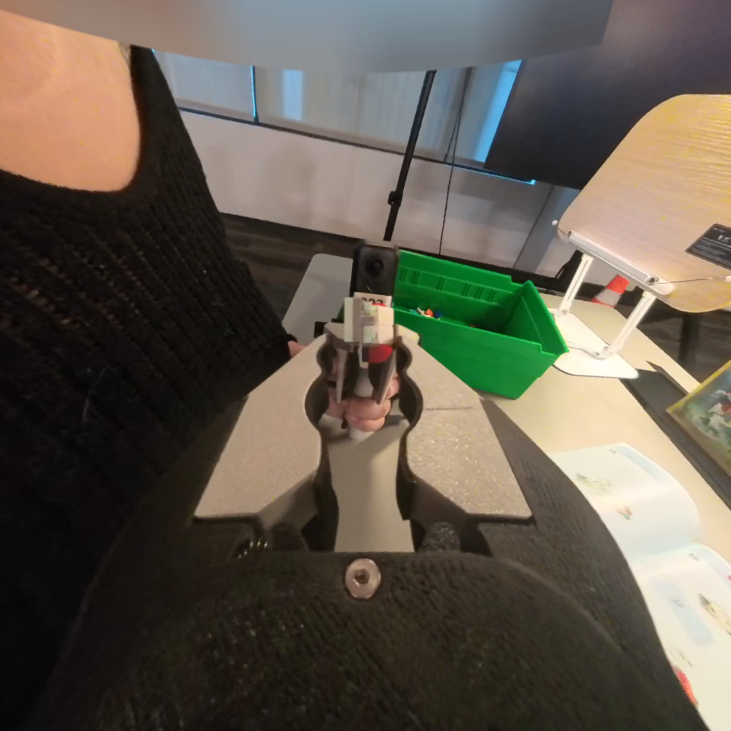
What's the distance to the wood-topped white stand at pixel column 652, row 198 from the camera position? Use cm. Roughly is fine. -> 47 cm from the camera.
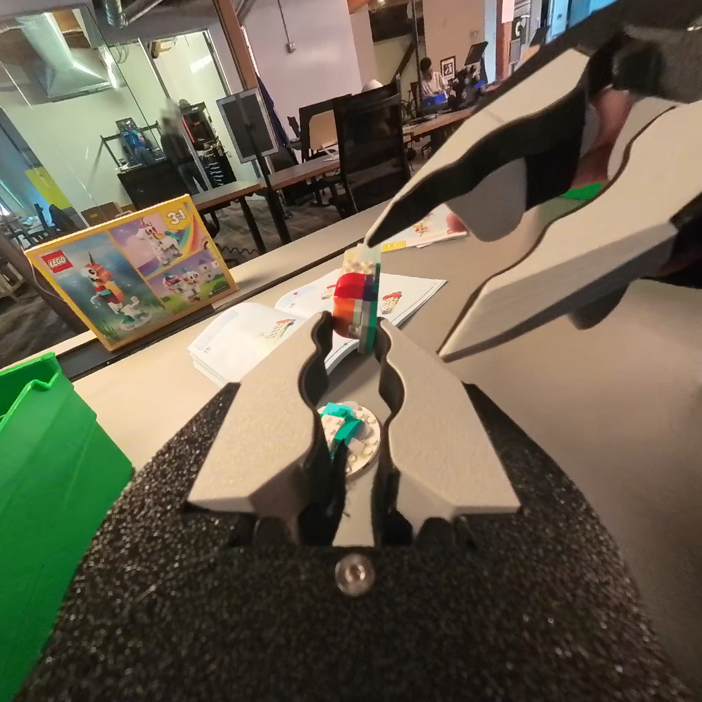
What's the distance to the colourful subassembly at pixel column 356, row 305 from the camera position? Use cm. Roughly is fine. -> 13 cm from the camera.
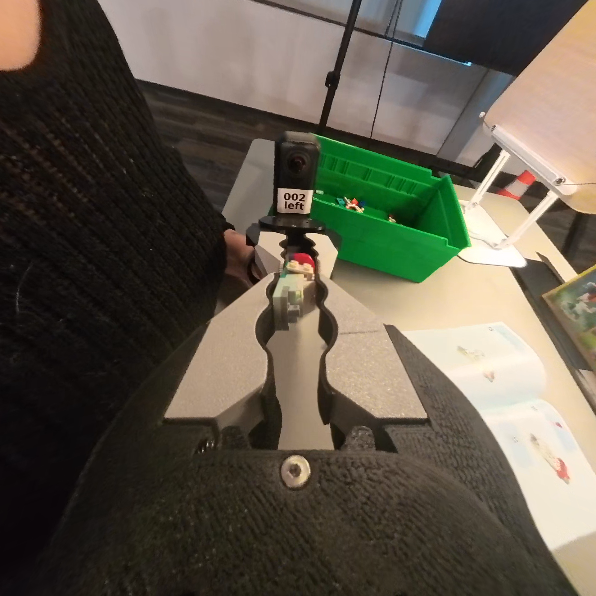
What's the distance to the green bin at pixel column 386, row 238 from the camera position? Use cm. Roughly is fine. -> 37 cm from the camera.
